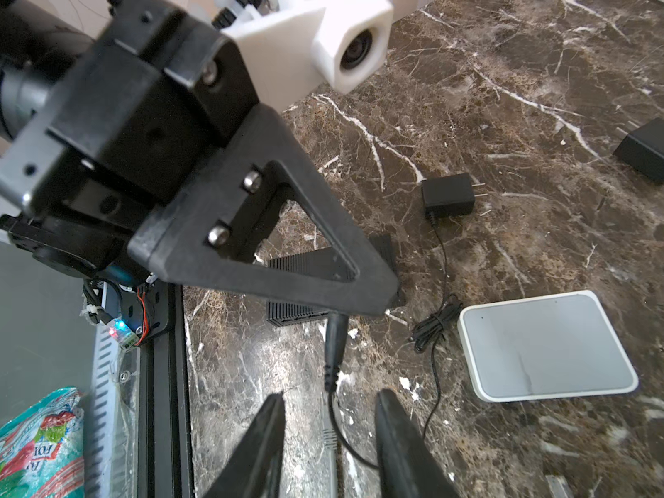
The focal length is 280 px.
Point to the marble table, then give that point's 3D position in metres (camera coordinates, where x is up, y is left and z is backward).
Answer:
(536, 108), at (0.160, -0.248, -0.338)

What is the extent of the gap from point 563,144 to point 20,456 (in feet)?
2.138

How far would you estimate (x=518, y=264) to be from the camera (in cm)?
26.9

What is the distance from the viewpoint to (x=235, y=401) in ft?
0.936

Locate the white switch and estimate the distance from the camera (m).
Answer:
(544, 345), 0.217 m

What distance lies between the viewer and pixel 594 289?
9.58 inches

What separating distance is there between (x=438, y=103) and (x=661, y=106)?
22.6cm

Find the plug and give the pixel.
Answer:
[335,345]

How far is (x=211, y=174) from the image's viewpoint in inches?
3.72

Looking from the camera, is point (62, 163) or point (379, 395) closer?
point (62, 163)

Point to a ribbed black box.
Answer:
(298, 264)

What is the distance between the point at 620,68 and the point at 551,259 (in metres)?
0.260

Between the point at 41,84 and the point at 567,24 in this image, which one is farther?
the point at 567,24

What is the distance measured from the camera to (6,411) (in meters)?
0.354

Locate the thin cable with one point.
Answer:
(346, 444)

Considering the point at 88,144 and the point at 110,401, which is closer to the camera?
the point at 88,144

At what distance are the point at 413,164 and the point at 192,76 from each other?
31.8cm

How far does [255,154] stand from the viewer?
98 mm

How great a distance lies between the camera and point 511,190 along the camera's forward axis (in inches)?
11.93

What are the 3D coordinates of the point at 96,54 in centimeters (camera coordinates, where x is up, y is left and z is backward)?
(4.6, 6.0, -7.0)

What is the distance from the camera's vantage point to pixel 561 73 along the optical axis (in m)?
0.351

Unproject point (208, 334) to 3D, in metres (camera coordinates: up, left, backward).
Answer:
(-0.093, 0.145, -0.327)
